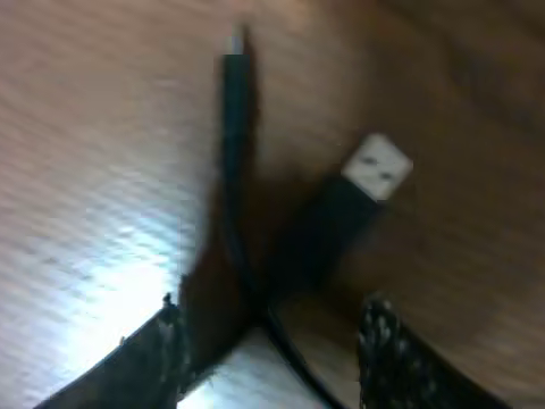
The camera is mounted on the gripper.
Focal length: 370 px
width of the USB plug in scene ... 1.5 centimetres.
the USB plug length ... 5.1 centimetres.
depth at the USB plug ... 9.5 centimetres.
